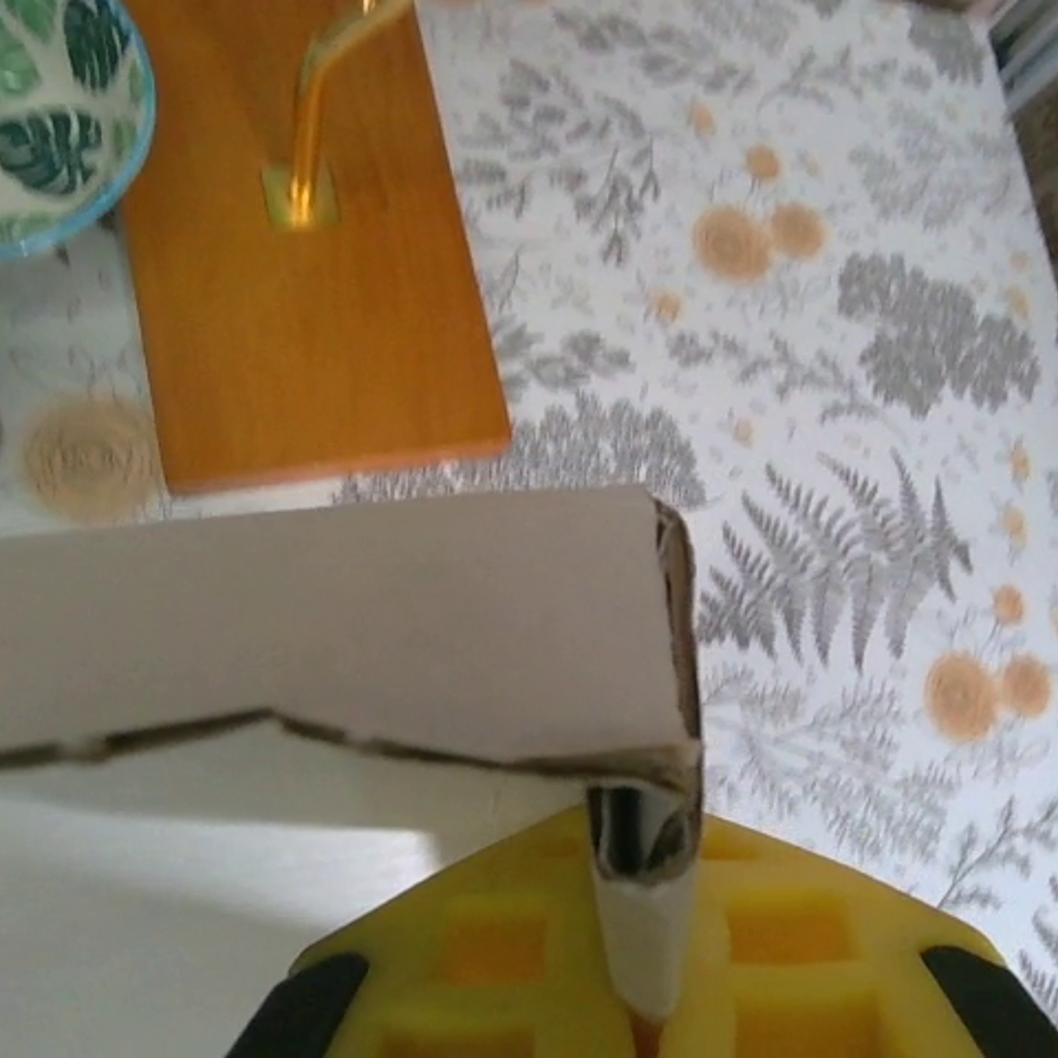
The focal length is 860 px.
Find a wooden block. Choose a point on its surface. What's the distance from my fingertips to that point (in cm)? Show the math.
Where the fingertips would meet: at (643, 856), depth ~ 9.3 cm
Wooden block: at (309, 353), depth ~ 30.6 cm
Ahead = object depth - fingertip depth = 30.6 - 9.3 = 21.3 cm
Right of the fingertips ~ -11.6 cm
Down from the fingertips ~ -9.8 cm
Distance = sqrt(ahead**2 + right**2 + down**2) = sqrt(21.3**2 + (-11.6)**2 + (-9.8)**2) = 26.2 cm
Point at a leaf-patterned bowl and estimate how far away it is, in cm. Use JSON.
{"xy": [36, 87], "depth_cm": 29.4}
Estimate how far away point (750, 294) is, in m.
0.409
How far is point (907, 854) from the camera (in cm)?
36.8
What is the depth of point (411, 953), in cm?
6.4
